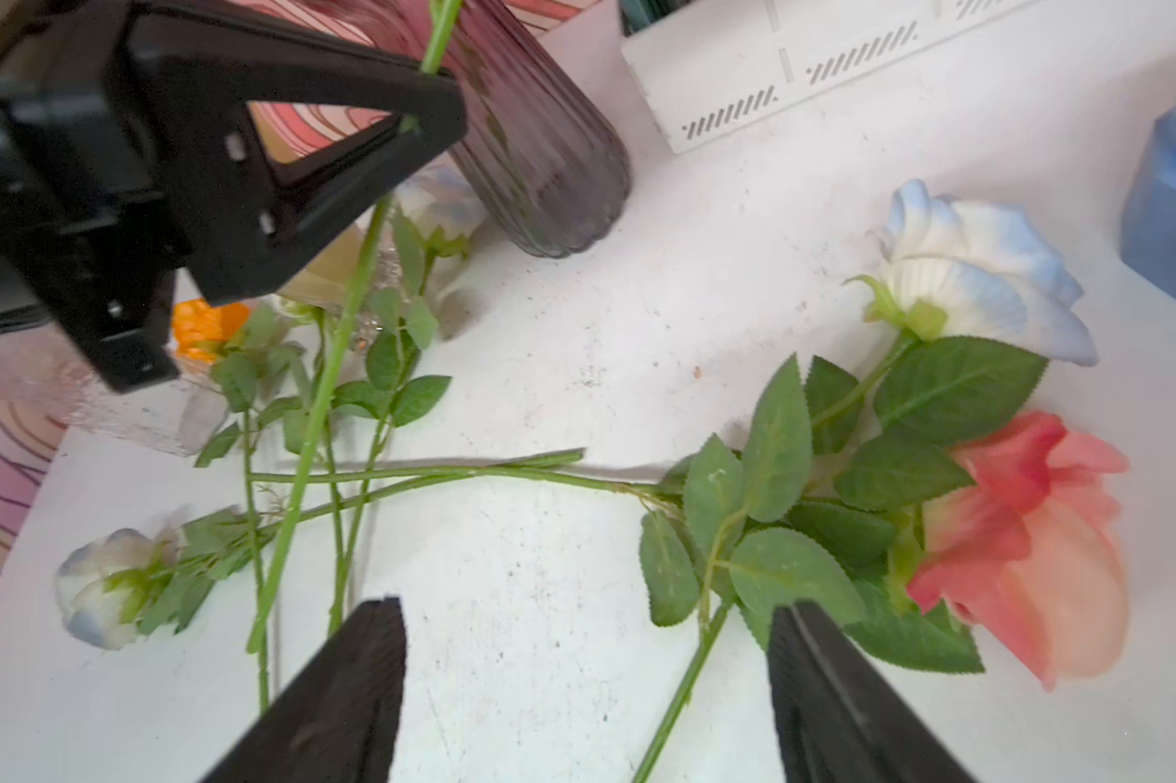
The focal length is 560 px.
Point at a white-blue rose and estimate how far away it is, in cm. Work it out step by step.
Pixel: (970, 283)
Edges: (976, 336), (1012, 206)
Apparent span = √((1012 - 976)² + (336 - 206)²) = 135 px
Real span ≈ 4.9 cm
Depth = focal length × real span / apparent span = 560 × 4.9 / 135 = 20.3 cm
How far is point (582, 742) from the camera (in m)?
0.255
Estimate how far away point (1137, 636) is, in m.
0.190
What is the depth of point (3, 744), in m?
0.463
